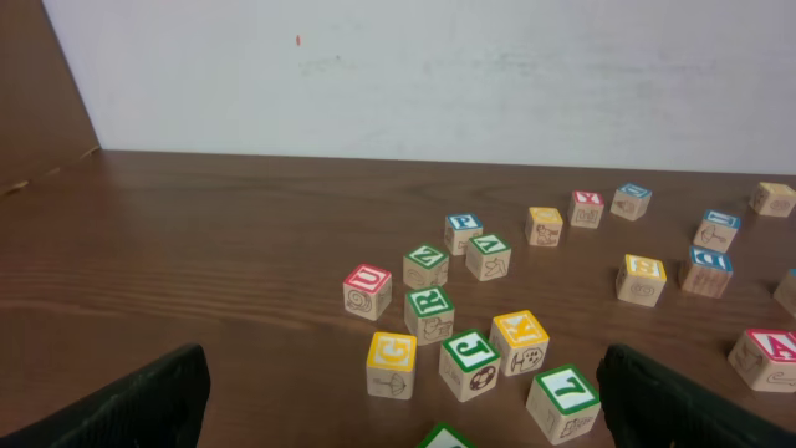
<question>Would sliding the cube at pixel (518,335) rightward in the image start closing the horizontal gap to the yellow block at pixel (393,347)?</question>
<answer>No.</answer>
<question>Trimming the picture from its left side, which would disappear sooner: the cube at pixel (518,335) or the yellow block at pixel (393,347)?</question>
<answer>The yellow block.</answer>
